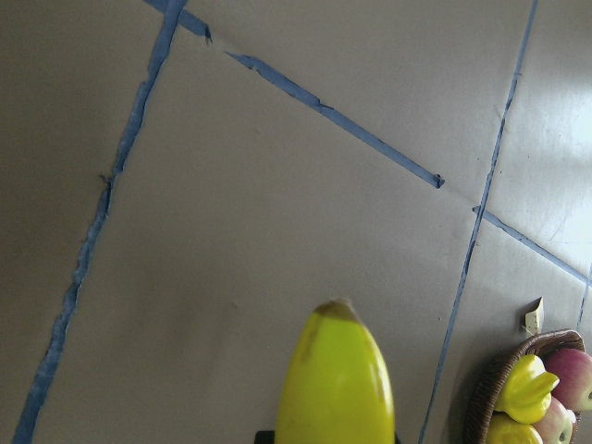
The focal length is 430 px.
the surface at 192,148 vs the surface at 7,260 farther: The surface at 192,148.
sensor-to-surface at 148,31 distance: 0.254 m.
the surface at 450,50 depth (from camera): 0.434 m.
